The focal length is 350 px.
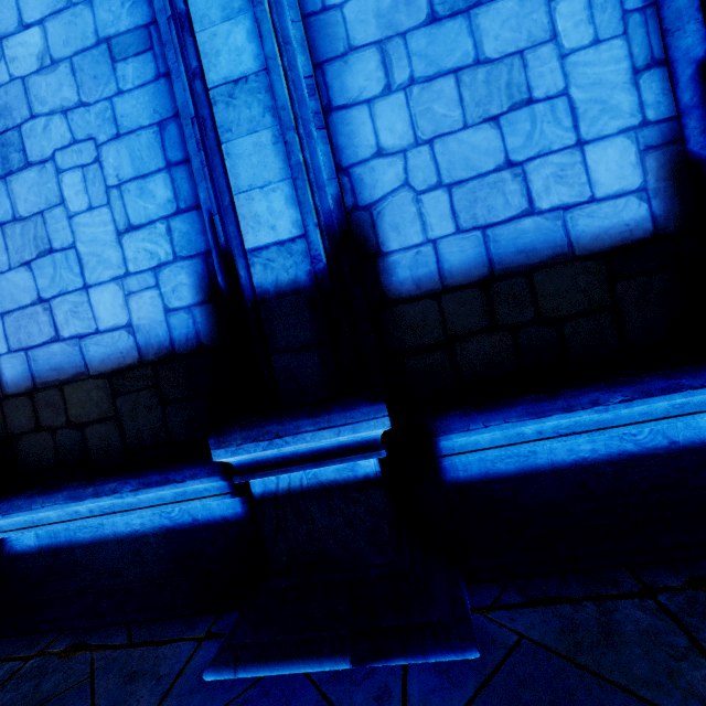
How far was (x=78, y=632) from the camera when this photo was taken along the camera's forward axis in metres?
2.41

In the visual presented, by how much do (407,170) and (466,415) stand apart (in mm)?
1629

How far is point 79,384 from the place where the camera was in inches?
111

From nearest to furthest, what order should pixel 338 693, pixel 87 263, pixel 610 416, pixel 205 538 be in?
pixel 338 693
pixel 610 416
pixel 205 538
pixel 87 263

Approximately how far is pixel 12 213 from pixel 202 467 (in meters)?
2.58

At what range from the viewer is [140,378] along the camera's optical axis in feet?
8.91

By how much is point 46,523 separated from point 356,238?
3054 mm

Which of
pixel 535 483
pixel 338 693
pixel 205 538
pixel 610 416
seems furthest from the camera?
pixel 205 538

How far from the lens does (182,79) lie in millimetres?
2330

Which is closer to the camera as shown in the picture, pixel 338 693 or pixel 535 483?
pixel 338 693

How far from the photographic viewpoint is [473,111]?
227 cm

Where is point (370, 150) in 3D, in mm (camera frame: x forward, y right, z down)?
(2379, 115, -1364)

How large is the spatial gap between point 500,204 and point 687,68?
1.21 m

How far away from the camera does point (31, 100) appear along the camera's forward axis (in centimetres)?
272

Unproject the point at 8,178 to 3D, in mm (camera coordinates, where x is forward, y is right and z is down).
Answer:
(2787, -2722, -1380)

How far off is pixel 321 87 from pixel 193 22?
0.82 meters

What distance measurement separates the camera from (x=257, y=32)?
2.07 meters

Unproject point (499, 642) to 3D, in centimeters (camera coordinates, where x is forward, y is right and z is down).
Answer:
(164, 68, 134)

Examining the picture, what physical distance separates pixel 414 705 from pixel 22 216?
13.3 ft

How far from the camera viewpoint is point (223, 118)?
213 centimetres

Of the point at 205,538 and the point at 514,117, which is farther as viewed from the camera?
the point at 205,538

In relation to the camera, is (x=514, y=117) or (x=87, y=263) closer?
(x=514, y=117)

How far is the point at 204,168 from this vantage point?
2.34 m
